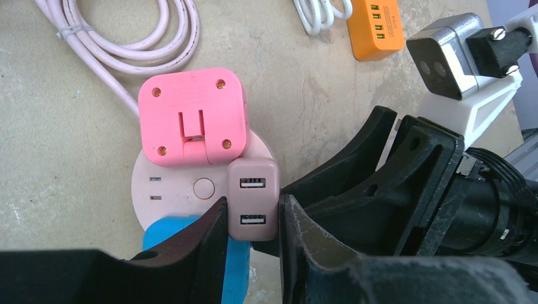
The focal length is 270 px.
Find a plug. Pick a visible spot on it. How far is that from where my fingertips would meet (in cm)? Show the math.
Where the fingertips would meet: pixel (258, 199), depth: about 14.8 cm
Plug: pixel (191, 101), depth: about 16.0 cm
Forward = object depth - fingertip depth = 16.0 - 14.8 = 1.2 cm
Right of the fingertips: about -4.0 cm
Down from the fingertips: about -5.5 cm
Total distance = sqrt(forward^2 + right^2 + down^2) = sqrt(1.2^2 + (-4.0)^2 + (-5.5)^2) = 6.9 cm
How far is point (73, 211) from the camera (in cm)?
19.0
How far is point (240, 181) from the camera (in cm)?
13.2
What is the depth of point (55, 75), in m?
0.19
